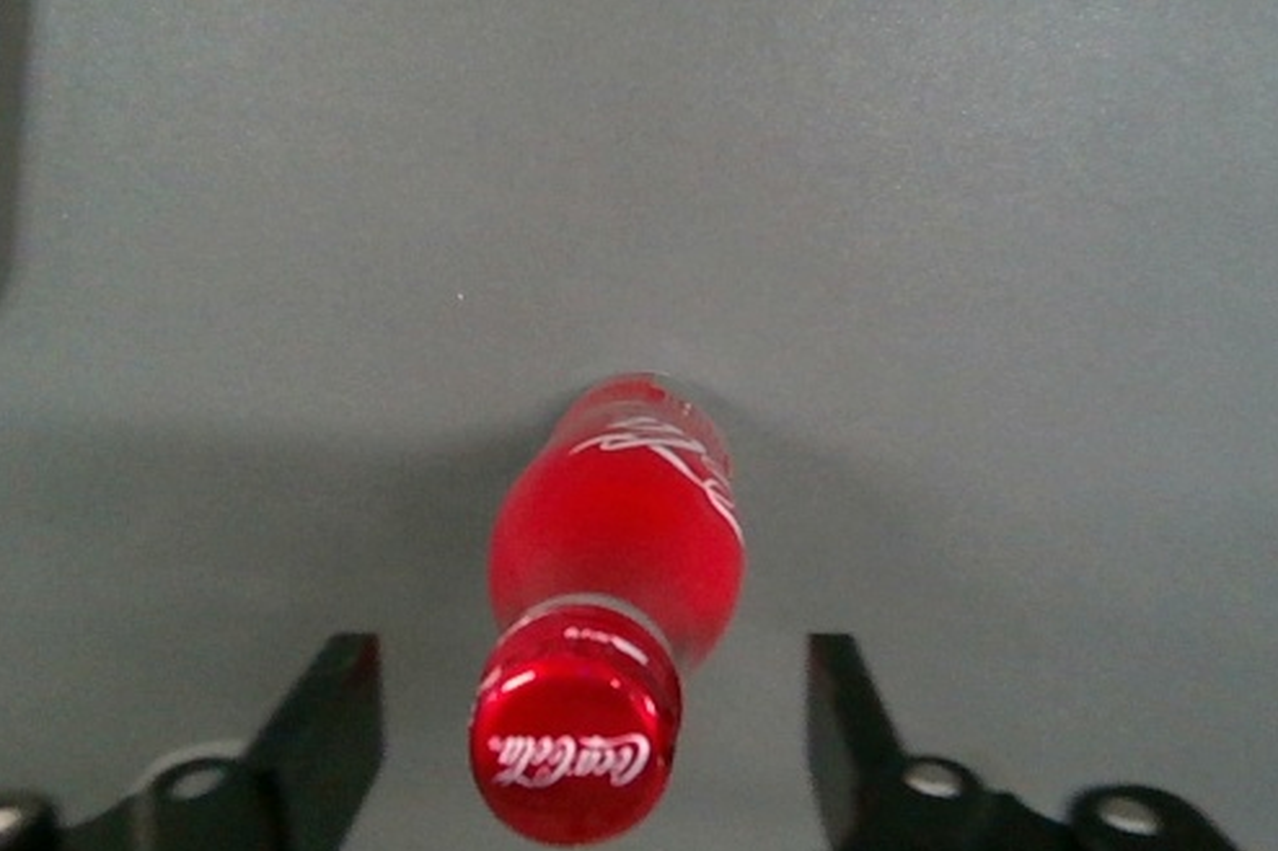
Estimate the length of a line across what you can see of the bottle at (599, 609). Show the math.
Actual size ≈ 4.5 cm
Opposite edges: (489, 567), (709, 651)
Size in pixels = √((709 − 489)² + (651 − 567)²) = 235 px
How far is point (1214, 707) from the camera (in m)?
0.315
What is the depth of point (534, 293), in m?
0.307
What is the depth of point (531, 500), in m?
0.200
